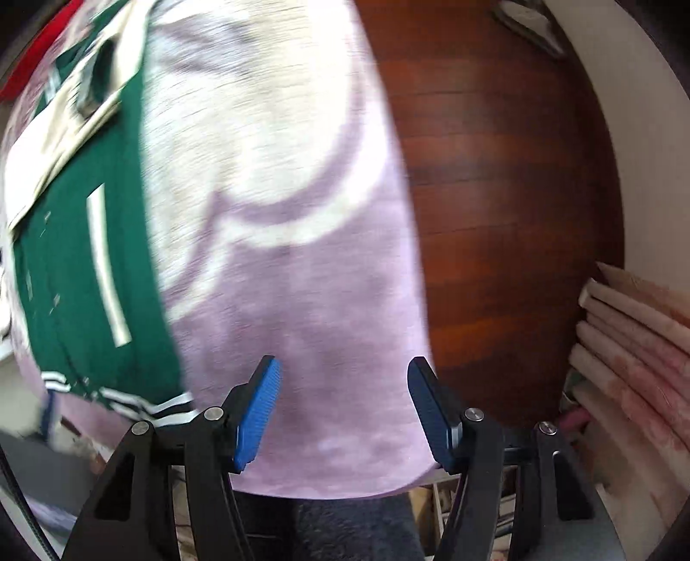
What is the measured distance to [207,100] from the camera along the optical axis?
10.6 cm

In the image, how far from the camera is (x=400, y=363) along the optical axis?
15.0 cm

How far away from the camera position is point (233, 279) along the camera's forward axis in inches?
5.33

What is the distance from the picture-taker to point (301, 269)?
13.3 centimetres

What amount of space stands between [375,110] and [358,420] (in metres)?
0.18

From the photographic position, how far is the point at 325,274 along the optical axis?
13.4 cm

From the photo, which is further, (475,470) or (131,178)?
(131,178)

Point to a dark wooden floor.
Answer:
[496,194]

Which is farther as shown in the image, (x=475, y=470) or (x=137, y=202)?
(x=137, y=202)

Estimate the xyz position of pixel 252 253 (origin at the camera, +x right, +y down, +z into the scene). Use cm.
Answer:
(-4.7, -2.2, 13.2)

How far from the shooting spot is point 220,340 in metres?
0.14

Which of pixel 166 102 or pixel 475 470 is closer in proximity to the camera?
pixel 475 470

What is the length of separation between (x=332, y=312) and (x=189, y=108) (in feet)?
0.48

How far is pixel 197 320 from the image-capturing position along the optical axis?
14.0 cm

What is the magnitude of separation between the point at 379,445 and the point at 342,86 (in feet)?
0.71

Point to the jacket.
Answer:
(82, 268)

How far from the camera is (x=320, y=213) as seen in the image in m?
0.13

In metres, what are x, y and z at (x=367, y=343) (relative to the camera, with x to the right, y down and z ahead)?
(0.013, 0.025, 0.145)
